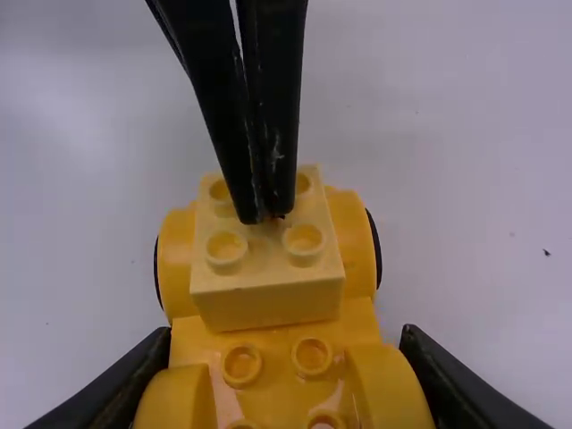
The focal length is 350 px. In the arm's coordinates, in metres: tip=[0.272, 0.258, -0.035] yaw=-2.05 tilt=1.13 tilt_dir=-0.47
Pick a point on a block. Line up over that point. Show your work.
Block: at (273, 273)
Going straight down, the gripper lands at: (289, 347)
Offset right in the image ≈ -0.003 m
Offset up in the image ≈ 0.005 m
Image right, in the arm's axes = (cos(yaw), sin(yaw)) = (cos(-2.05), sin(-2.05)) = (-0.461, -0.887)
Image up, in the arm's axes = (-sin(yaw), cos(yaw)) = (0.887, -0.461)
Move = offset right × image right + offset up × image up = -0.003 × (-0.461, -0.887) + 0.005 × (0.887, -0.461) = (0.006, 0.000) m
Target = tip + move = (0.272, 0.258) + (0.006, 0.000) = (0.278, 0.258) m
Distance to move = √(0.006² + 0.000²) = 0.006 m
Lined up before moving (within 0.02 m)? 0.006 < 0.02, so yes
